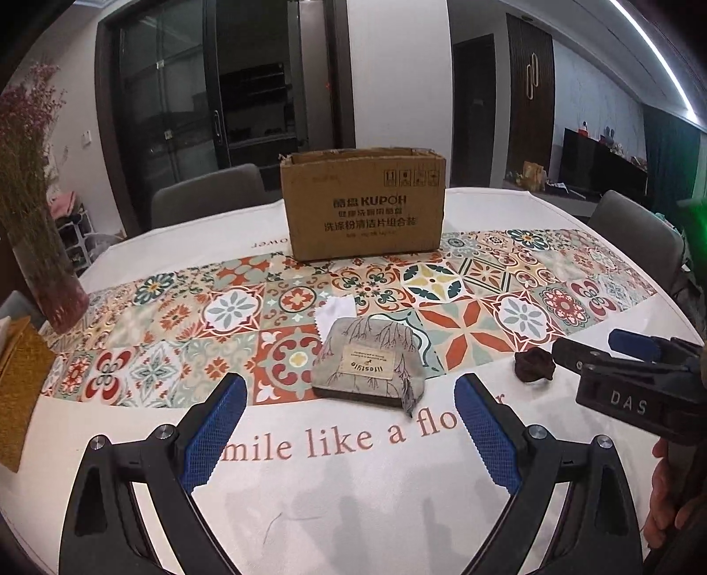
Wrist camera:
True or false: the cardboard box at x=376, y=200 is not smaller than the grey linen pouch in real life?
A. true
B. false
A. true
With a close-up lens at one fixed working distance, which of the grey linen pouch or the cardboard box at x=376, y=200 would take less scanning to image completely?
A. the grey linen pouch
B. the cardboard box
A. the grey linen pouch
